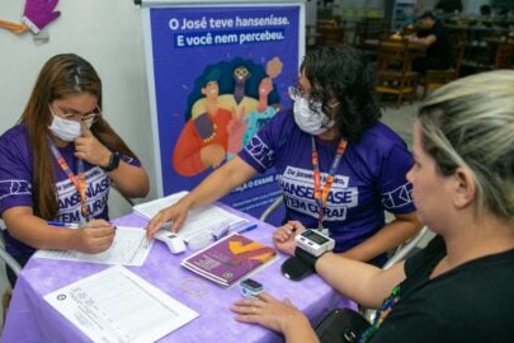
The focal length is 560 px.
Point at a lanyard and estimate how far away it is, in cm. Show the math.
Location: (329, 179)
Edge pixels: (319, 229), (340, 139)
Size in the image = √((340 - 319)² + (229 - 139)²) = 92 px
Actual size ≈ 25.4 cm
Distance = focal length · actual size / size in the image = 560 · 25.4 / 92 = 154.6 cm
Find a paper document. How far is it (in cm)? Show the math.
Location: (119, 310)
Edge pixels: (45, 297), (196, 316)
Size in the image = √((196 - 45)² + (316 - 297)²) = 152 px
Actual size ≈ 31.0 cm
Distance = focal length · actual size / size in the image = 560 · 31.0 / 152 = 114.2 cm
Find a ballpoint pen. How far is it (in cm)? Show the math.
Location: (75, 225)
Edge pixels: (47, 224), (114, 226)
Size in the image = √((114 - 47)² + (226 - 224)²) = 67 px
Actual size ≈ 16.7 cm
Distance = focal length · actual size / size in the image = 560 · 16.7 / 67 = 139.6 cm
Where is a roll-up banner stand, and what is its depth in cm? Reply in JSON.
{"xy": [218, 85], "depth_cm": 223.2}
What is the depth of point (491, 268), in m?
0.881
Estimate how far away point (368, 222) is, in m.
1.573
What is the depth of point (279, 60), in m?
2.387
